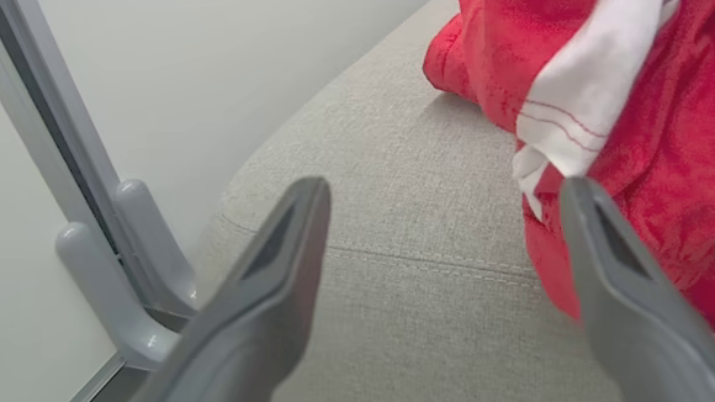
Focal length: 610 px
The estimated depth of pixel (x=212, y=22) from the camera is 80.0cm.
The range from the camera to pixel (x=562, y=344) is 29.8cm.
The estimated distance from pixel (x=562, y=344) to pixel (x=36, y=101) is 55.7cm.
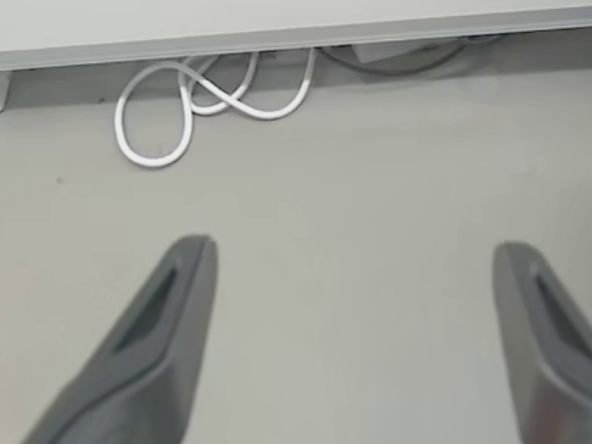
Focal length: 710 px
The estimated depth of pixel (x=563, y=401) from the camera is 7.4cm.
The range from the camera to pixel (x=538, y=91) is 64.3cm.
The estimated distance from pixel (x=308, y=437) to pixel (x=22, y=339) is 24.3cm.
